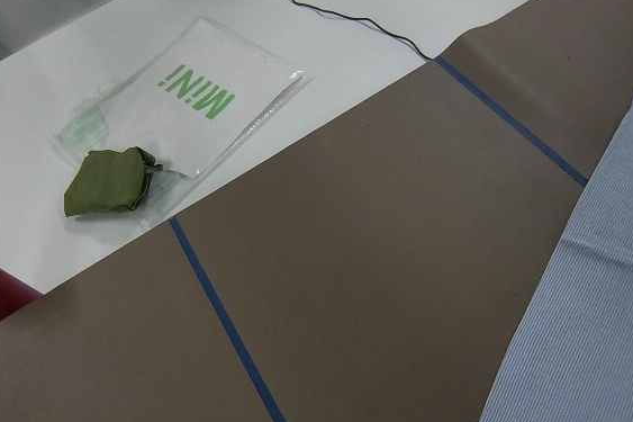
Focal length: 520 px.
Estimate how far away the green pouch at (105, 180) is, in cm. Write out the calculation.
Physical size ≈ 13.0 cm
Endpoints: (69, 184), (151, 176)
Size in the image = √((151 - 69)² + (184 - 176)²) = 82 px
Distance from the camera = focal length × physical size / size in the image = 520 × 13.0 / 82 = 82.4 cm
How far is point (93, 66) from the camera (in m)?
0.980
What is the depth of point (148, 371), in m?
0.548
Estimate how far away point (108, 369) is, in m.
0.557
